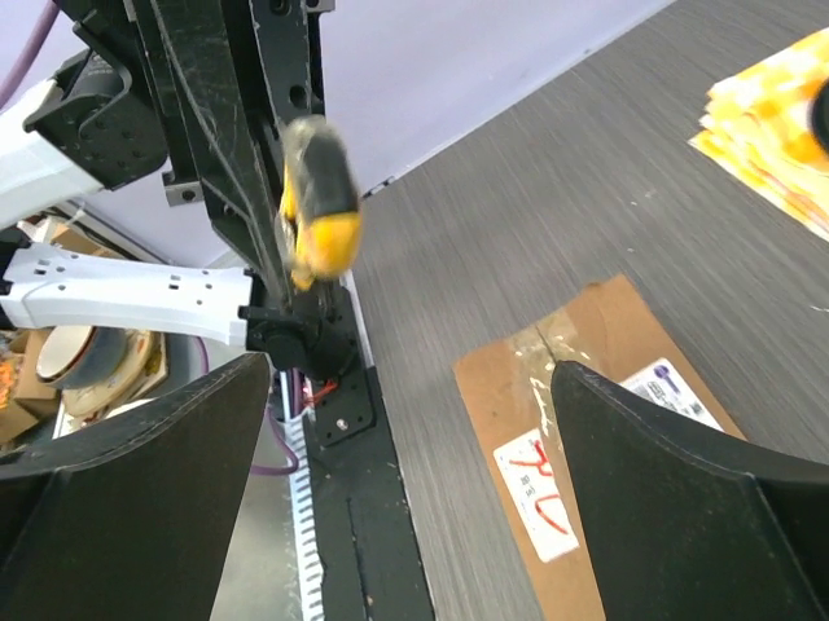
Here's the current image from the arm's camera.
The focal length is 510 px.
Q1. Could a parallel gripper set to 1 cm close around the white label @ (525,466)? Write 1 for yes and 0 for no.
A1. 0

Q2. wondering how long the white label @ (525,466) is
Round it.
A2. ~7 cm.

Q3. From where this photo was taken, how far away is the white label @ (525,466)? Round it.
A3. ~33 cm.

